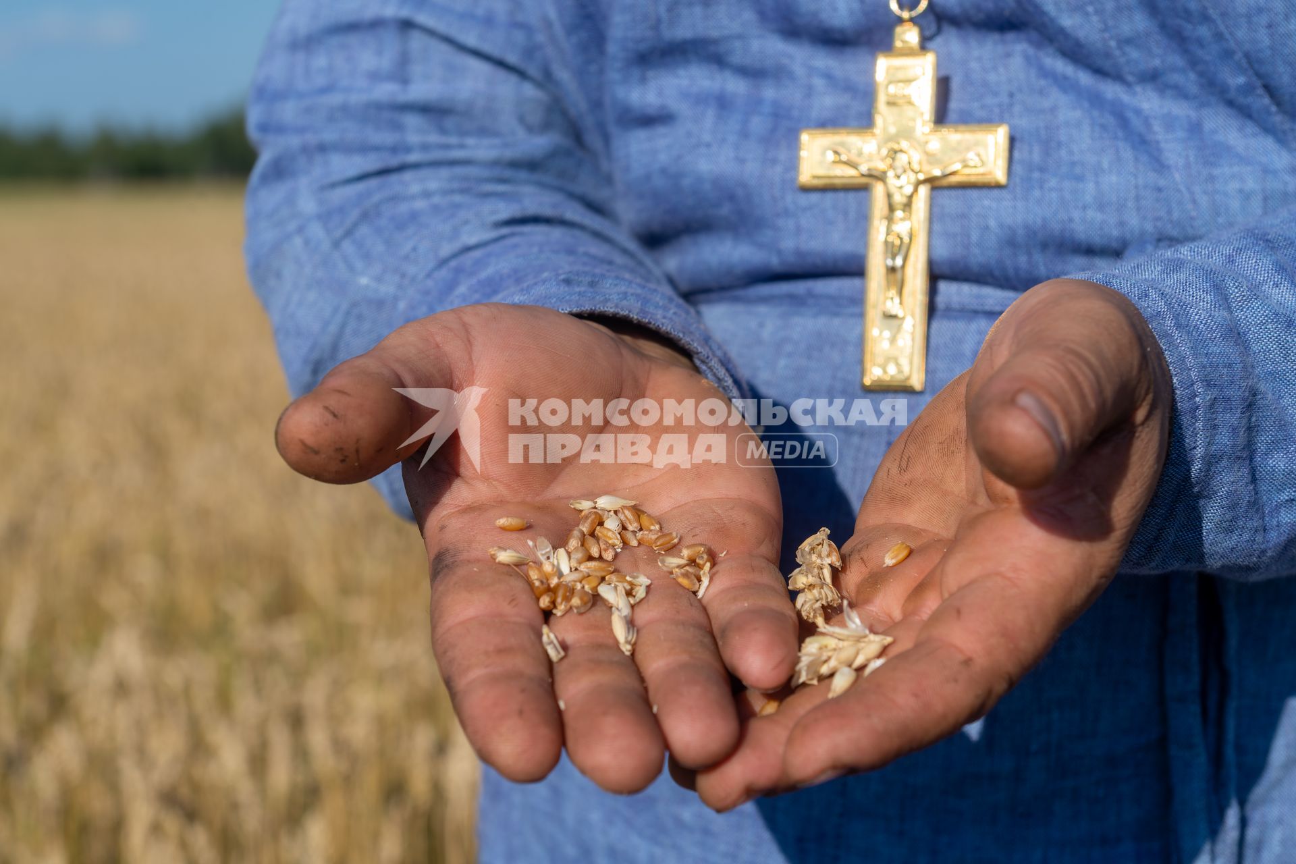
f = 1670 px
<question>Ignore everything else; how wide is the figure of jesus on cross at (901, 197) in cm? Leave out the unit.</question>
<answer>6.4</answer>
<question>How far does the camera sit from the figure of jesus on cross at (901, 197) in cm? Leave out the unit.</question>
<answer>52.7</answer>
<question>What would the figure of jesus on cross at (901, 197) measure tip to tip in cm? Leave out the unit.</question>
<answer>11.5</answer>
